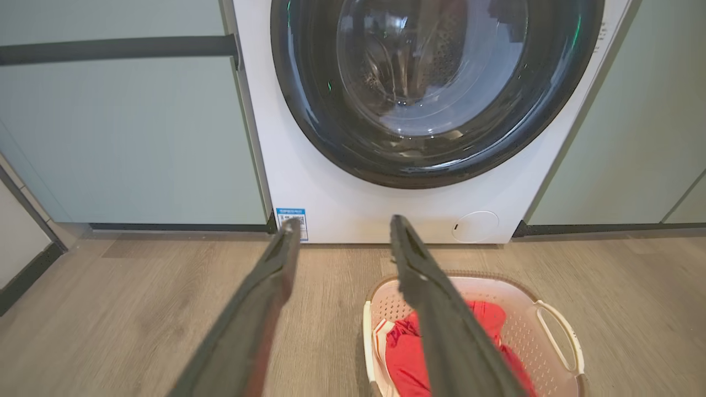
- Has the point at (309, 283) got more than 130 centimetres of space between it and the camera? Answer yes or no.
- No
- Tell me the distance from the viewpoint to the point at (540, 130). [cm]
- Approx. 46.1 centimetres
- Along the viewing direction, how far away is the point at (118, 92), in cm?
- Approx. 46.2 centimetres
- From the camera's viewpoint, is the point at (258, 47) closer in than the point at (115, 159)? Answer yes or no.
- Yes
